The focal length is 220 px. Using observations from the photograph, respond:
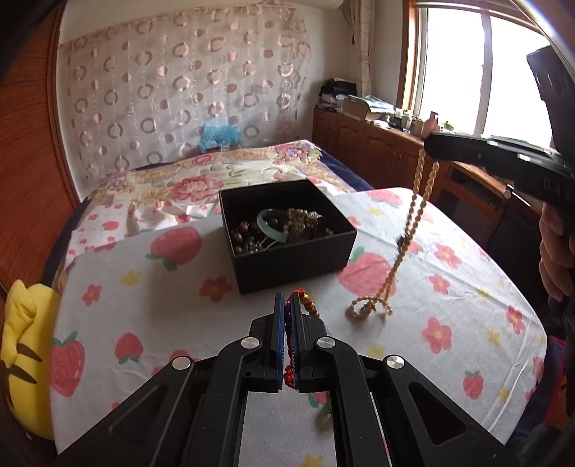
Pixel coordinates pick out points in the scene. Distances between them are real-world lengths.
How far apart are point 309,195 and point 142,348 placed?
279 mm

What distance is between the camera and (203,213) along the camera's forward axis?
793 millimetres

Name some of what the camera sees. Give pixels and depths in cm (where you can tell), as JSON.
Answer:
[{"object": "pearl necklace", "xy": [402, 247]}, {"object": "black box", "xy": [287, 265], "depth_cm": 21.4}, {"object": "pale green bangle", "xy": [267, 229]}, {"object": "strawberry bedsheet", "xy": [143, 316], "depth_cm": 18.9}]

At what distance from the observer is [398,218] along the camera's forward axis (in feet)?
1.145

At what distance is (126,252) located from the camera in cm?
25.6

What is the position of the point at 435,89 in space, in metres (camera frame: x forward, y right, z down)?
(1.241, 1.300, -1.349)

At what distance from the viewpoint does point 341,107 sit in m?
1.709

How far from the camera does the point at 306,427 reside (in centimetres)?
12.7

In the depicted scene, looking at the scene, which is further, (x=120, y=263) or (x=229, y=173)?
(x=229, y=173)

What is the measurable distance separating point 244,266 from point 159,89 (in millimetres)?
1977

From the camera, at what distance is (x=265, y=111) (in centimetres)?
180.2

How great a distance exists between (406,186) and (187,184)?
4.502 ft

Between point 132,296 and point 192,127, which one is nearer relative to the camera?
point 132,296

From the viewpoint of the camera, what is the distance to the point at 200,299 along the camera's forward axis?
0.214 m

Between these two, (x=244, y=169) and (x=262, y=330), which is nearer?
(x=262, y=330)

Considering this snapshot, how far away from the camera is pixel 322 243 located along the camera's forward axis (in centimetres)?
21.1

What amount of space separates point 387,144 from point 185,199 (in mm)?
1367

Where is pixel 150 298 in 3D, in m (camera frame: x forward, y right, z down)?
(0.207, -0.153, 0.060)
